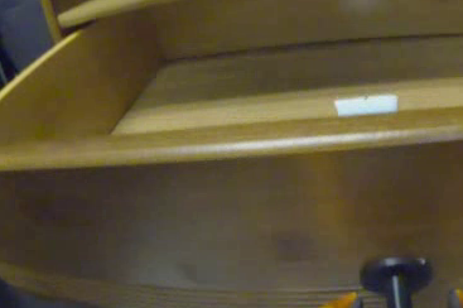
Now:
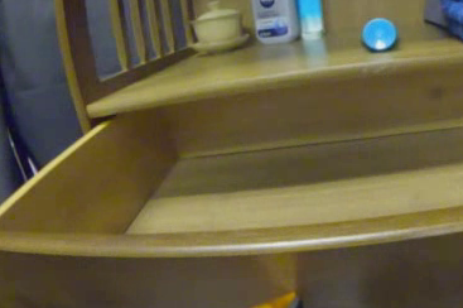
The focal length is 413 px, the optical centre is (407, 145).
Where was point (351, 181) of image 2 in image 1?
[344, 95]
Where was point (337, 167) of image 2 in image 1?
[330, 79]
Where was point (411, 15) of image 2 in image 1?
out of view
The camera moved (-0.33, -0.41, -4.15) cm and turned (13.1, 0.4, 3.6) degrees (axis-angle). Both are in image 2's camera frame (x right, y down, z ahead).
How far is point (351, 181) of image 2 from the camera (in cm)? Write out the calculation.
Same point in image 1: (344, 95)
Lens distortion: too large to triangulate
Depth ≈ 39.0 cm
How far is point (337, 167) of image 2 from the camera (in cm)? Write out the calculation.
Same point in image 1: (330, 79)
Lens distortion: too large to triangulate
Depth ≈ 42.0 cm
